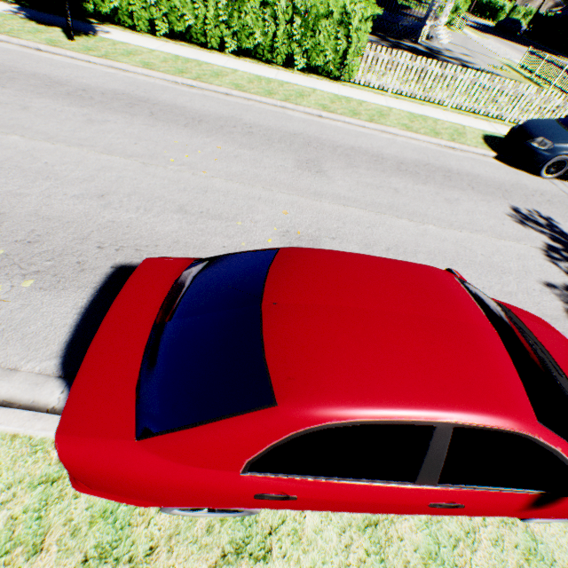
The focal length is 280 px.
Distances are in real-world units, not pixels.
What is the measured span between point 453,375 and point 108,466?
6.57 feet

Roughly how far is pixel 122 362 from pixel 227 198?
3.90 metres

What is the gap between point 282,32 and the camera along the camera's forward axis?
9953 millimetres

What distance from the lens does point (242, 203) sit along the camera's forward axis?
5.11 metres

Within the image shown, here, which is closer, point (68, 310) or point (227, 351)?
point (227, 351)

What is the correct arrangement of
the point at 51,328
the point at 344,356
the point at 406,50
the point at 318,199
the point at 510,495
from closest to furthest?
the point at 344,356, the point at 510,495, the point at 51,328, the point at 318,199, the point at 406,50

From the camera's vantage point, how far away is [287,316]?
179 cm

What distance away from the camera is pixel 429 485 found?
5.72ft

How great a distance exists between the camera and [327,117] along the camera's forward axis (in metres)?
8.45

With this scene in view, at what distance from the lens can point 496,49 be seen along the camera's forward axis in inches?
1077

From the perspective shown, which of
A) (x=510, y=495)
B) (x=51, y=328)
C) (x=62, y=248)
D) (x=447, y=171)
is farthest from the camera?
(x=447, y=171)

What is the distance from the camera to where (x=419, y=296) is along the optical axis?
2.08m

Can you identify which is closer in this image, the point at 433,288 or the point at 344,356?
the point at 344,356

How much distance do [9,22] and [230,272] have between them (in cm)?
1269

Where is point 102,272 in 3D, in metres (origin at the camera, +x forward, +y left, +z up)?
(3.69, 2.36, 0.16)

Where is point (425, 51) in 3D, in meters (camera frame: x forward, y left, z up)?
(19.30, -9.62, 15.77)

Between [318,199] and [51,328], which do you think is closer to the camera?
[51,328]

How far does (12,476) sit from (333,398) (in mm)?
2665

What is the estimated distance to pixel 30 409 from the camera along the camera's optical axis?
2629 millimetres

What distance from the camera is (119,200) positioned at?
4.60 meters

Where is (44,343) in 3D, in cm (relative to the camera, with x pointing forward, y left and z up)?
(302, 254, -63)

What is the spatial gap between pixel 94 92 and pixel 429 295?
874cm

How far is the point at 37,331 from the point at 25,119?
5.12m
